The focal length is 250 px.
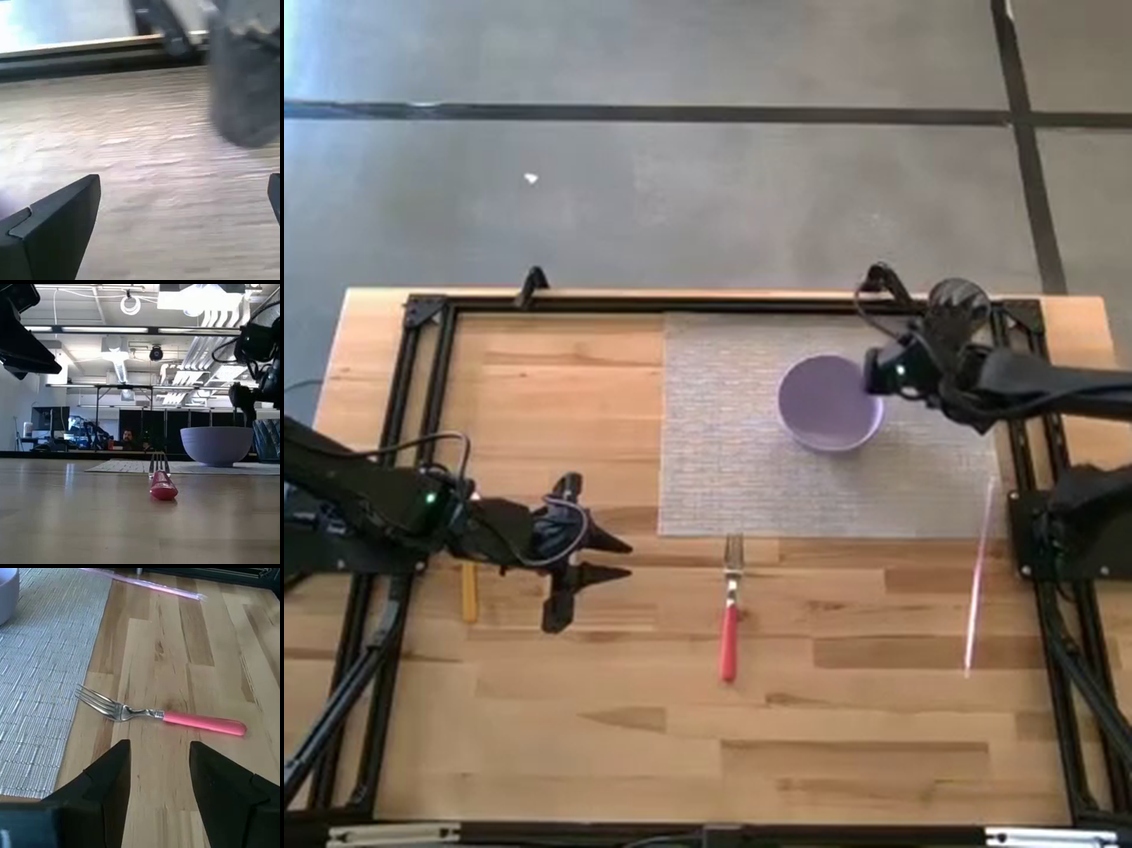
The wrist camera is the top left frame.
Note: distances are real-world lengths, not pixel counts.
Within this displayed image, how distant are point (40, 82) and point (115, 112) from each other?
8.2 centimetres

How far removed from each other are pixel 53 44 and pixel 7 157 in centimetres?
10.8

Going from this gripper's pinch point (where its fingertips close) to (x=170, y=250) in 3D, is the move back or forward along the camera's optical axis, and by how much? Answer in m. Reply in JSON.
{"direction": "forward", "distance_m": 0.068}

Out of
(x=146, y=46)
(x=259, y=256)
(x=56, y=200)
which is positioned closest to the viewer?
(x=56, y=200)

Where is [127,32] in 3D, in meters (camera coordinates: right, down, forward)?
(-0.012, -0.107, 0.255)

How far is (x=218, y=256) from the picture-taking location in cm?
16.9

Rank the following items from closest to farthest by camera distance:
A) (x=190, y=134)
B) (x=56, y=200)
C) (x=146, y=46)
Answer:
(x=56, y=200) < (x=190, y=134) < (x=146, y=46)

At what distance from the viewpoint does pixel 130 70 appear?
241 mm

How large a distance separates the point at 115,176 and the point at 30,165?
7.3 cm

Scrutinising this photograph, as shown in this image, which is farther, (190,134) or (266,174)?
(190,134)

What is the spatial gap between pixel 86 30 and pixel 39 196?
16.8 cm

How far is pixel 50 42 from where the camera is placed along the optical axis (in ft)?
0.866

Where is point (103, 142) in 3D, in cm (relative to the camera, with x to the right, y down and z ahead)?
(-3.0, 0.2, 21.6)

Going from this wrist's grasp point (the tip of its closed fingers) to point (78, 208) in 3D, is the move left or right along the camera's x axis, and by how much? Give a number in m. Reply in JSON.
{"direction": "left", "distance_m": 0.042}

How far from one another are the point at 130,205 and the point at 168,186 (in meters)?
0.032

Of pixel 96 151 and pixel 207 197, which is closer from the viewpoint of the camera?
pixel 207 197

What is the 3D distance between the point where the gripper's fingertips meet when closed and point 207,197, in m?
0.087

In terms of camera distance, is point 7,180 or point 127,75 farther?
point 127,75

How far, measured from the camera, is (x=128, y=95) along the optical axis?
23.1cm

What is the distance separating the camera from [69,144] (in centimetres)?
22.0

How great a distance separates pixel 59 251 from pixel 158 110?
16.1 centimetres

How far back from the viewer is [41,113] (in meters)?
0.236

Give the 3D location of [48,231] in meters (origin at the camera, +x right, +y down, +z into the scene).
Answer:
(-0.024, 0.024, 0.069)

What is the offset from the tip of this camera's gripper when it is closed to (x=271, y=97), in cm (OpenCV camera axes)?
(4.5, -4.0, 1.4)

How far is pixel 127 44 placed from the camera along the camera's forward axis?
0.760 feet

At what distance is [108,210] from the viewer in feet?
0.635

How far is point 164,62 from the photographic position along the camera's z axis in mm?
234
